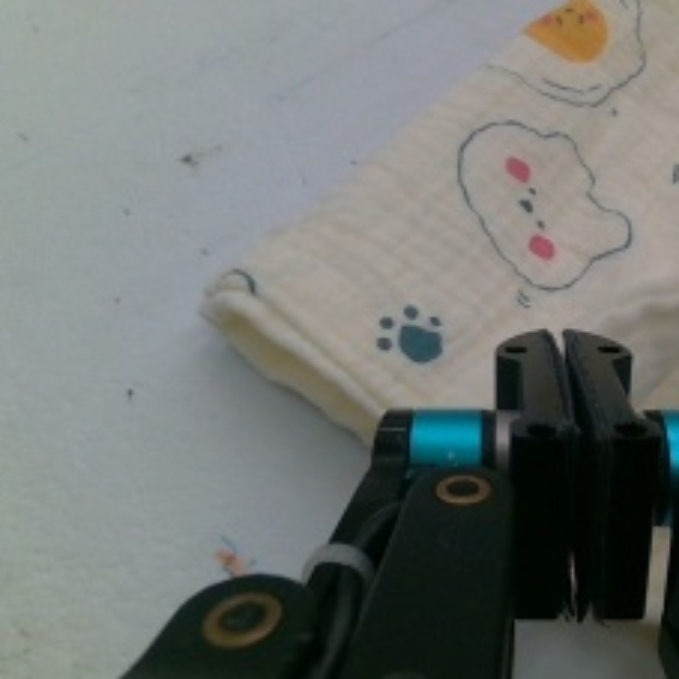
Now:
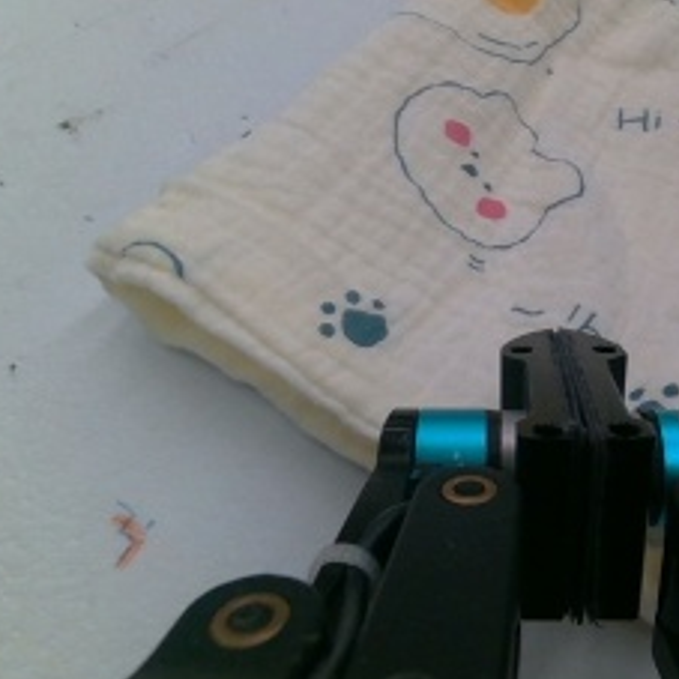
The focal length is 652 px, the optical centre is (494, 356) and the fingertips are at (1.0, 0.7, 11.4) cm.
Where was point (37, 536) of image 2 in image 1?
[145, 564]
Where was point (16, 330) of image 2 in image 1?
[134, 356]
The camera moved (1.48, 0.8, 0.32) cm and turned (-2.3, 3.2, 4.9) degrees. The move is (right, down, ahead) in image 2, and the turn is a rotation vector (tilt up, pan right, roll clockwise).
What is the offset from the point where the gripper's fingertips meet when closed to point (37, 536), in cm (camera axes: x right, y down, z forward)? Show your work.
Match in image 1: (145, 564)
Lens distortion: small
Corrected for the turn = (145, 564) rotated by (2.3, -3.2, -4.9) degrees = (120, 573)
Parallax in x = 120 - 37 = 83 px
Pixels from centre = 120 - 494 = -374 px
Depth = (focal length × move right - pixels from centre × move ahead) / parallax = (652 × 1.48 - (-374) × 0.32) / 83 = (964.96 - (-119.68)) / 83 = 1084.64 / 83 = 13.1 cm
Right of the camera = (x - centre x) × depth / focal length = (37 - 494) × 13.1 / 652 = -9.2 cm
Down from the camera = (y - centre y) × depth / focal length = (536 - 356) × 13.1 / 652 = 3.6 cm
From the fingertips = (right, down, depth) - fingertips = (-9.2, 3.6, 13.1) - (1.0, 0.7, 11.4) = (-10.2, 2.9, 1.7) cm
Would closing now pinch that exact spot? no
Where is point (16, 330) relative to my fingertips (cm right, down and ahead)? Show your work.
Match in image 1: (134, 356)
Lens distortion: small
Corrected for the turn = (134, 356) rotated by (2.3, -3.2, -4.9) degrees = (85, 363)
Parallax in x = 85 - 16 = 69 px
Pixels from centre = 85 - 494 = -409 px
Depth = (focal length × move right - pixels from centre × move ahead) / parallax = (652 × 1.48 - (-409) × 0.32) / 69 = (964.96 - (-130.88)) / 69 = 1095.84 / 69 = 15.9 cm
Right of the camera = (x - centre x) × depth / focal length = (16 - 494) × 15.9 / 652 = -11.7 cm
Down from the camera = (y - centre y) × depth / focal length = (330 - 356) × 15.9 / 652 = -0.6 cm
From the fingertips = (right, down, depth) - fingertips = (-11.7, -0.6, 15.9) - (1.0, 0.7, 11.4) = (-12.7, -1.3, 4.5) cm
Would closing now pinch that exact spot? no
